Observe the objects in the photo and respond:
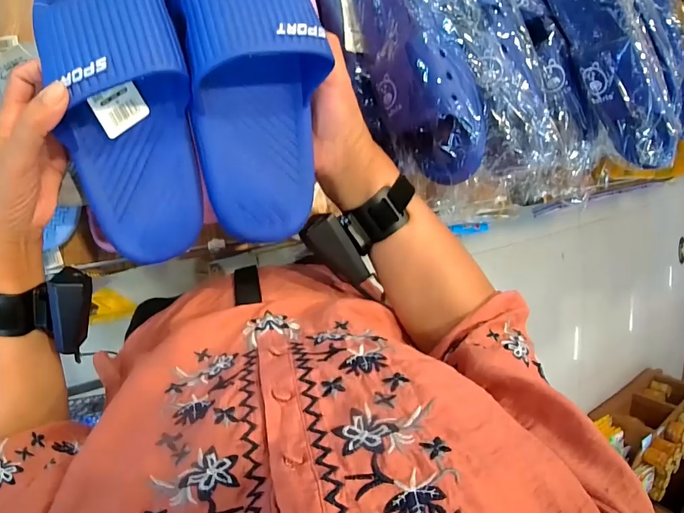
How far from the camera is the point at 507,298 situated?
0.359 metres

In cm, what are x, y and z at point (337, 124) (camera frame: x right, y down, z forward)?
(0.0, -10.7, 33.2)

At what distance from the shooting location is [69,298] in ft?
0.849

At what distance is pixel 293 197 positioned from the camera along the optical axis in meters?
0.336

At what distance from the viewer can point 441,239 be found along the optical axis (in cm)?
36.4

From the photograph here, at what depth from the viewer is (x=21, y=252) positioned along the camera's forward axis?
238 millimetres

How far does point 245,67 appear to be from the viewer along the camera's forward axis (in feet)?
0.959

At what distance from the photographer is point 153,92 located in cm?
27.5

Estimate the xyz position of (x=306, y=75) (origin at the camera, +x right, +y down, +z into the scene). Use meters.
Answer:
(-0.021, -0.144, 0.311)

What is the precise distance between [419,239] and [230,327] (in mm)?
176

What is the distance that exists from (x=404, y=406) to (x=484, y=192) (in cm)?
37.8

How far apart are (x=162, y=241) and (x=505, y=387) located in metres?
0.280

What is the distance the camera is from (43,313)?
0.258m

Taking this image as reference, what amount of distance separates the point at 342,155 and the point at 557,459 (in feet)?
0.909

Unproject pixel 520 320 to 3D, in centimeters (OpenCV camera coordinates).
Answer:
(17.4, 5.8, 36.5)

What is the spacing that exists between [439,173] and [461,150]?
3.8cm

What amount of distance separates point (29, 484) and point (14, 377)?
0.093m

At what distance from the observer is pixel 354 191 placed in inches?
13.89
